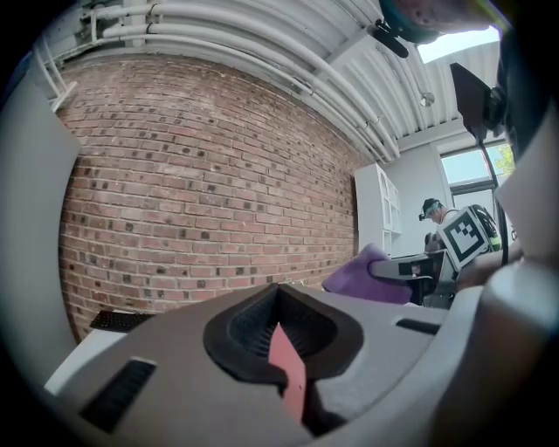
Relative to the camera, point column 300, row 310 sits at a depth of 3.1 inches.
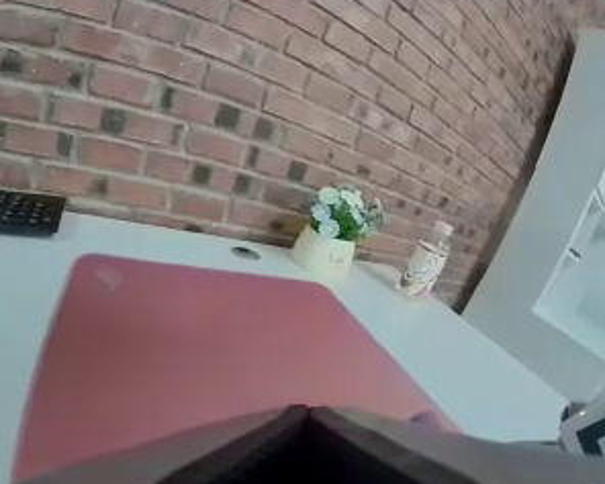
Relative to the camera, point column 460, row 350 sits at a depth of 19.6 inches.
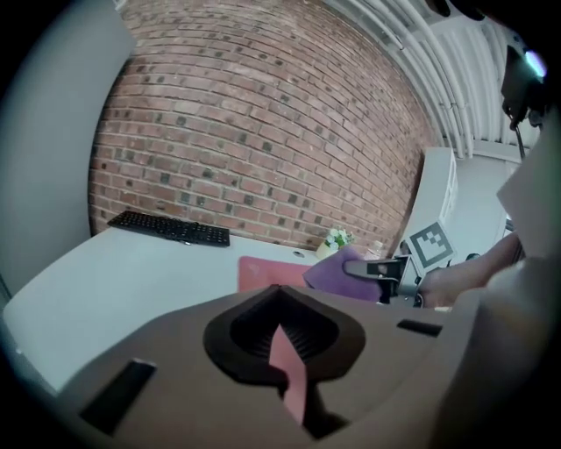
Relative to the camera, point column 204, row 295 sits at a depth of 9.5 inches.
